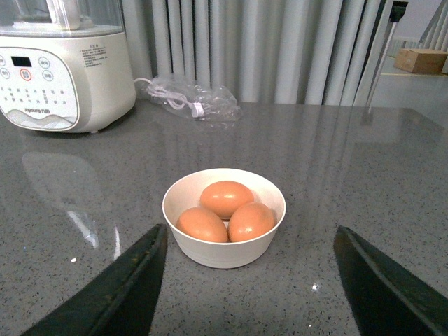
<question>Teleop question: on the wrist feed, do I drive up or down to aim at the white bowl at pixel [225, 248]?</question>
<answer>down</answer>
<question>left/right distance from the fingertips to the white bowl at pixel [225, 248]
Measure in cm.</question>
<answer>left 0.8</answer>
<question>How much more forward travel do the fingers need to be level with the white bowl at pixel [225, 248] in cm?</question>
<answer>9.1</answer>
